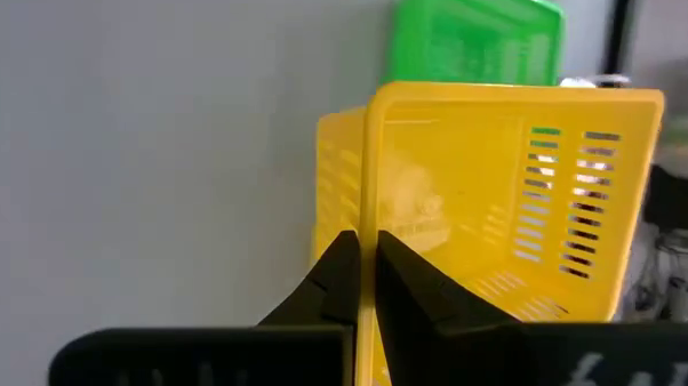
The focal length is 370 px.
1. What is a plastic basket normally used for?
It is normally used for storing, sorting or carrying small items.
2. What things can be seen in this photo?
A yellow plastic basket, a green plastic basket, a plain grey surface and the black gripper are in view, with some blurry clutter at the right.
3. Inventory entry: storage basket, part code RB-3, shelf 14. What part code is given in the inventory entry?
RB-3
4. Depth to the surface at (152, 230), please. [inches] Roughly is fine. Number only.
9
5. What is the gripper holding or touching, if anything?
The gripper's black fingers are closed on the rim of a yellow plastic basket.
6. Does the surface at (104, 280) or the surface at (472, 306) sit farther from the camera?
surface at (104, 280)
